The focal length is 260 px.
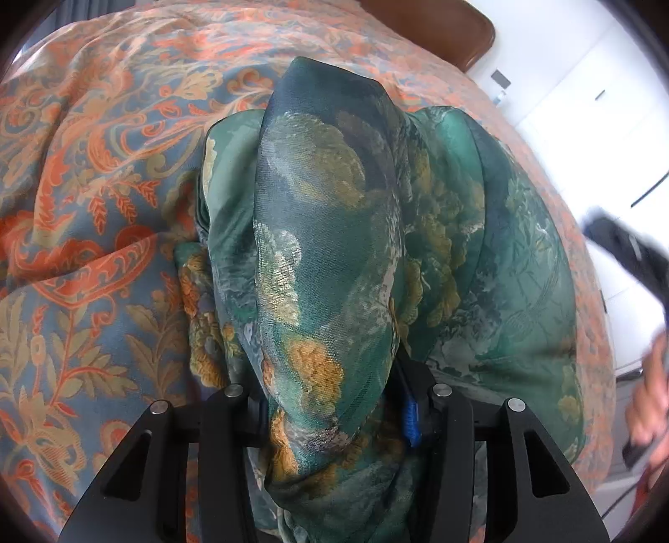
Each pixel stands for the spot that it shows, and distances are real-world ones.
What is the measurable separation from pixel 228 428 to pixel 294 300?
0.133 ft

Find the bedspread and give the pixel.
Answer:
[92,175]

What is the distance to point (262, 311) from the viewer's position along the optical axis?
0.064 metres

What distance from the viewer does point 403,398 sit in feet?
0.248

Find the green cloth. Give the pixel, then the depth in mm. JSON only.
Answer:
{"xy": [318, 250], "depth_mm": 61}

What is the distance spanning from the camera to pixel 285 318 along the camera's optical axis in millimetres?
60

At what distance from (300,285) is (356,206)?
0.025 metres

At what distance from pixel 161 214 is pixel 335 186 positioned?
0.103m

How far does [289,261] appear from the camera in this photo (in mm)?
61

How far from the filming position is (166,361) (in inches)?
3.41

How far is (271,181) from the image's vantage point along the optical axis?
64mm

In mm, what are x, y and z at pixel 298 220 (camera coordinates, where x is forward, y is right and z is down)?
(61, -8, -13)

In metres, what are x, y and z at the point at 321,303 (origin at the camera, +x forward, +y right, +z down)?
(0.060, -0.002, 0.007)

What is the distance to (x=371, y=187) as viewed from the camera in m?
0.069

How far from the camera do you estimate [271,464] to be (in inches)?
2.42

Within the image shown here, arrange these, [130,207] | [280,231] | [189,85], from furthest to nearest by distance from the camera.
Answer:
[189,85] > [130,207] > [280,231]

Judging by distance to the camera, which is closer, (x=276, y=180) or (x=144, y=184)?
(x=276, y=180)

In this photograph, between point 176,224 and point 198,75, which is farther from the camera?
point 198,75

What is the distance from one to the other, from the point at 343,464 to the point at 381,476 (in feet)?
0.050
